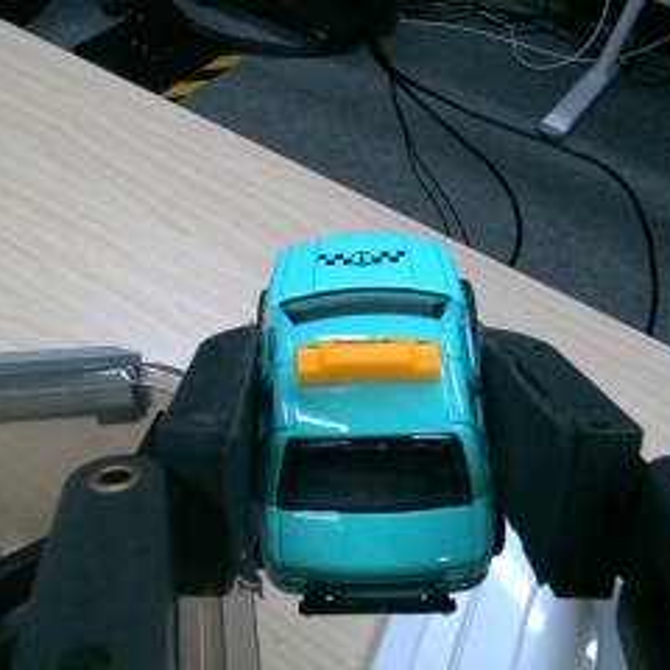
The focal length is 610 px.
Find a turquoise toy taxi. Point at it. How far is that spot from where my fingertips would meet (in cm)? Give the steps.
Where the fingertips would meet: pixel (365, 369), depth: about 11.2 cm
Turquoise toy taxi: pixel (369, 420), depth: about 8.7 cm
Ahead = object depth - fingertip depth = 8.7 - 11.2 = -2.5 cm
Right of the fingertips: about -0.1 cm
Down from the fingertips: about 0.6 cm
Straight-line distance = sqrt(ahead^2 + right^2 + down^2) = sqrt((-2.5)^2 + (-0.1)^2 + 0.6^2) = 2.6 cm
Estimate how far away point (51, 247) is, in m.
0.425
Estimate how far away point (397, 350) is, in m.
0.089
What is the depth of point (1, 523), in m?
0.296
